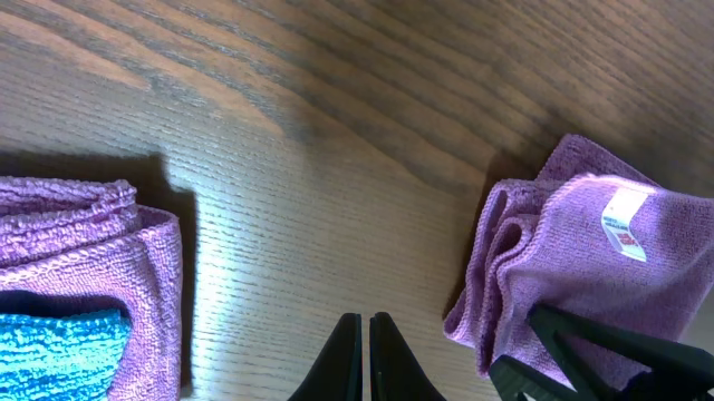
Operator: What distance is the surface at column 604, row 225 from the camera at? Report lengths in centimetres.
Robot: Looks like 18.4 centimetres.
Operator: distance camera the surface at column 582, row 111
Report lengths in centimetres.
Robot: Approximately 21.1 centimetres.
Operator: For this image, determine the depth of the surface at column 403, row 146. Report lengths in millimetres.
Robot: I'd say 190 millimetres.
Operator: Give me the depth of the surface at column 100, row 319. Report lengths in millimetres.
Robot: It's about 135 millimetres away.
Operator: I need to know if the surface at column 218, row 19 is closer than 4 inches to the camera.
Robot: No.
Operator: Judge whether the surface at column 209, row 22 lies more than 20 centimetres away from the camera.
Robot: No.
